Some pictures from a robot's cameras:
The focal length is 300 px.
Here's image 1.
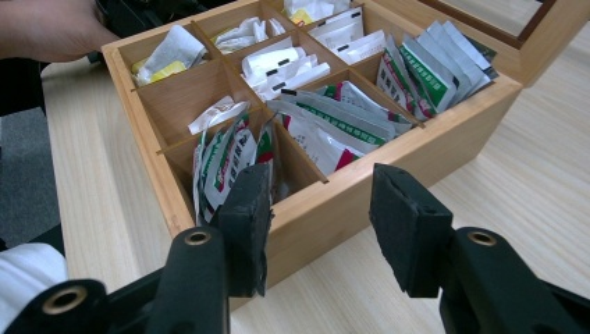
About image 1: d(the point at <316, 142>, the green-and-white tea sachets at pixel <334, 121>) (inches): 0.7
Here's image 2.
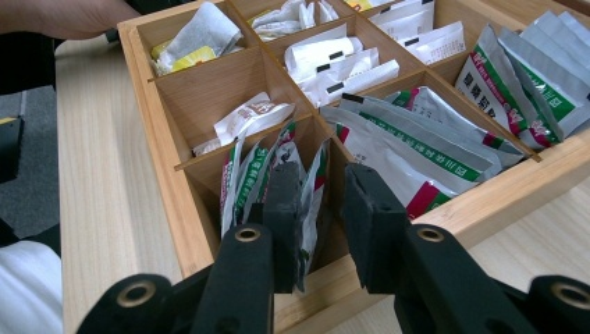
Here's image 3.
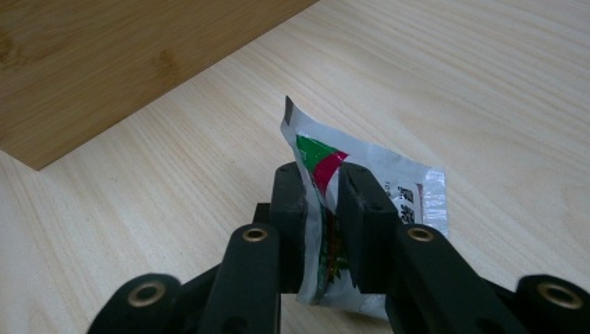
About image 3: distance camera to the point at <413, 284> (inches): 2.4
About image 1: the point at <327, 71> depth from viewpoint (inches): 8.7
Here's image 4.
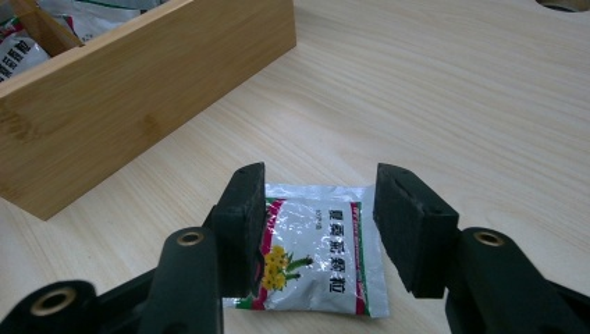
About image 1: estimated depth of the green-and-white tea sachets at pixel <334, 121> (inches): 7.4
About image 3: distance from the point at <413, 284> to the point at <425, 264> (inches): 0.2
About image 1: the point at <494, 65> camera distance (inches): 8.1
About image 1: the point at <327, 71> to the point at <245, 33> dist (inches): 4.4
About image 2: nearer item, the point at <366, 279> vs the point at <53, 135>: point at <366, 279>
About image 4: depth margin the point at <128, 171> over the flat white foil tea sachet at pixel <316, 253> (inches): 2.3
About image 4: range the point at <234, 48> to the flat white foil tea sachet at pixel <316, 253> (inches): 6.3
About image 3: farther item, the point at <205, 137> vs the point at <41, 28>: point at <205, 137>
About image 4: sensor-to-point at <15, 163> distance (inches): 6.1
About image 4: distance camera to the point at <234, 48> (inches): 8.7
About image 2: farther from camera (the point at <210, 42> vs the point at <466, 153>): point at <210, 42>
